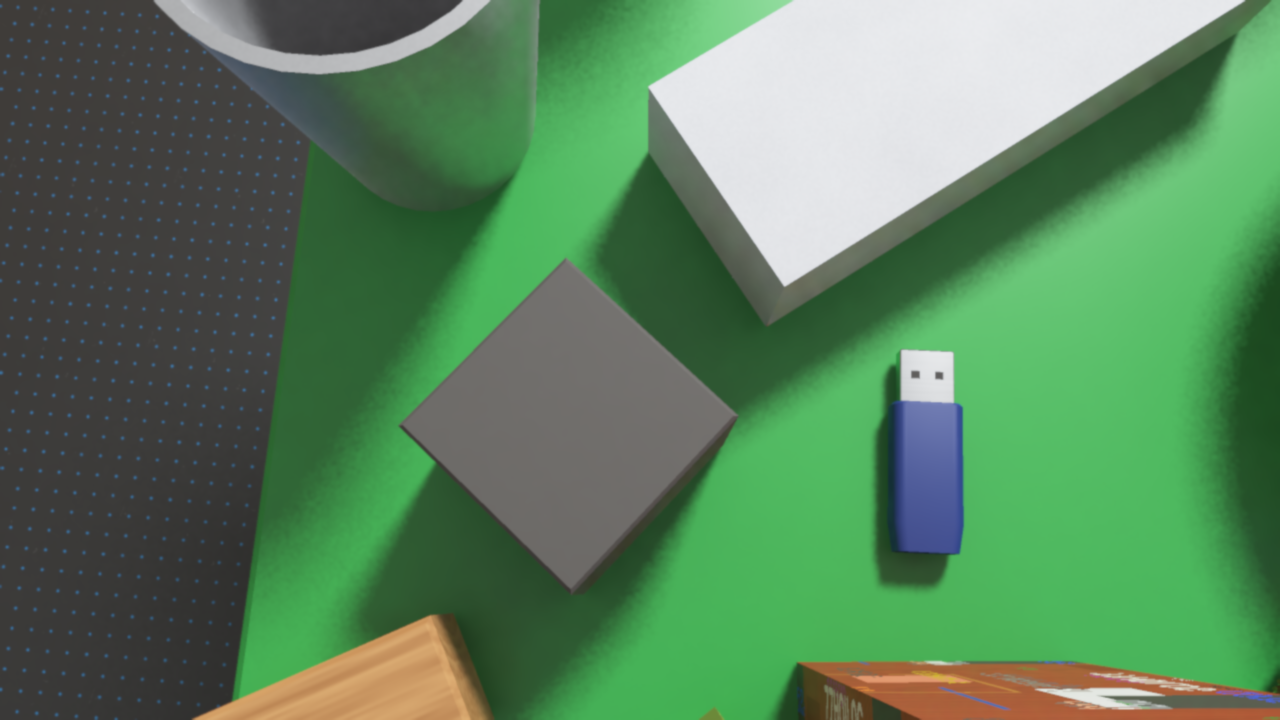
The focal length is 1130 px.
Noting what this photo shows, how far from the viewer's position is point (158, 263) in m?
1.07

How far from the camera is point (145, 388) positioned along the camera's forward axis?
1.04m

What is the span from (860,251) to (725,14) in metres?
0.07

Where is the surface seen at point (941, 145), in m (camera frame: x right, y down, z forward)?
(0.062, -0.044, 0.231)

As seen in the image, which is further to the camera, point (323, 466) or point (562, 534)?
point (323, 466)

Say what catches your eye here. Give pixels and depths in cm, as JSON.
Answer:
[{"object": "cube", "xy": [571, 427], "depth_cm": 20.9}]

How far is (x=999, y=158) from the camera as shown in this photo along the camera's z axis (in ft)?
0.78

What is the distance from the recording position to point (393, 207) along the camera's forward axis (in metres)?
0.27

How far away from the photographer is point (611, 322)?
213 millimetres

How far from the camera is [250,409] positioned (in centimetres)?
103.9

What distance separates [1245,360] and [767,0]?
0.14 m

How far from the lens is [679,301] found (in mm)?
260

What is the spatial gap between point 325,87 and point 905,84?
0.12m

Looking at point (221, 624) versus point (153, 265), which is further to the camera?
point (153, 265)

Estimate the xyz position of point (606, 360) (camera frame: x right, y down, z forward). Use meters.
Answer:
(-0.006, 0.000, 0.212)

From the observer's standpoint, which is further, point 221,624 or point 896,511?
point 221,624

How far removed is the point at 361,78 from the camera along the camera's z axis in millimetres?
176
